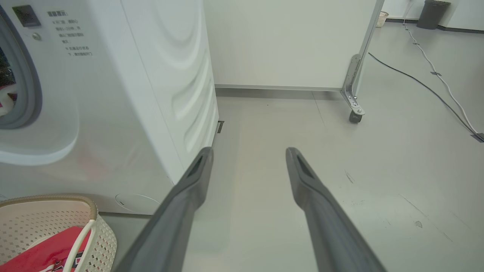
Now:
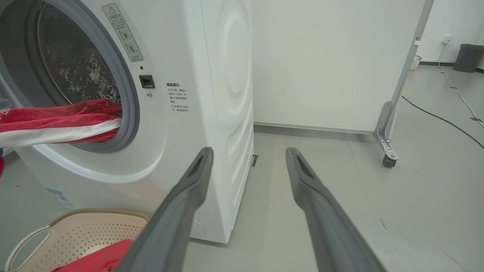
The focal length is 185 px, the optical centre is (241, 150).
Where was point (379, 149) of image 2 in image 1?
[346, 105]
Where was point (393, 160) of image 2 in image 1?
[359, 115]
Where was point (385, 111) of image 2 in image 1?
[352, 65]
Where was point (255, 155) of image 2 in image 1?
[220, 121]
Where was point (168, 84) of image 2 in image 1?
[49, 13]
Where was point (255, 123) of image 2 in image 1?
[217, 85]
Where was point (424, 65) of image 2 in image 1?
[390, 22]
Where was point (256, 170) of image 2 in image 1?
[222, 136]
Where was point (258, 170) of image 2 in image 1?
[224, 137]
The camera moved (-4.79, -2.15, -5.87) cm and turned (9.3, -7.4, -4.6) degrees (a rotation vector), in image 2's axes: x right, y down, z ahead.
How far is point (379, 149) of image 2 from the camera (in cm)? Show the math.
Match in image 1: (346, 105)
Lens distortion: small
Without the rotation = (346, 105) rotated by (-9.3, 7.4, 4.6) degrees = (380, 143)
Disparity in y = 143 - 149 = -6 px, too small to triangulate
Estimated depth ≈ 88.4 cm
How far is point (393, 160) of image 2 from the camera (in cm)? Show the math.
Match in image 1: (359, 115)
Lens distortion: small
Without the rotation = (359, 115) rotated by (-9.3, 7.4, 4.6) degrees = (395, 155)
Disparity in y = 155 - 160 = -5 px, too small to triangulate
Estimated depth ≈ 74.2 cm
